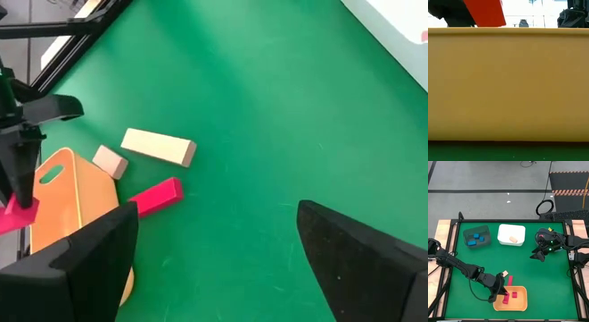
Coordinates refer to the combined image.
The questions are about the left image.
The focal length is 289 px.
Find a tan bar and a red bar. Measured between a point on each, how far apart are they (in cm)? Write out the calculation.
Tan bar: pixel (158, 146), depth ≈ 35.4 cm
Red bar: pixel (156, 197), depth ≈ 33.1 cm
Offset across the image ≈ 6.0 cm
Depth offset = 35.4 - 33.1 = 2.3 cm
Total distance = √(offset across the image² + depth offset²) = √(6.0² + 2.3²) = 6.4 cm
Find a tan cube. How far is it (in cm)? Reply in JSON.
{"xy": [109, 161], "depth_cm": 40.3}
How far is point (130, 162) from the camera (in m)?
0.405
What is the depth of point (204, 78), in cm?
37.1
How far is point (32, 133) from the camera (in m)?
0.297
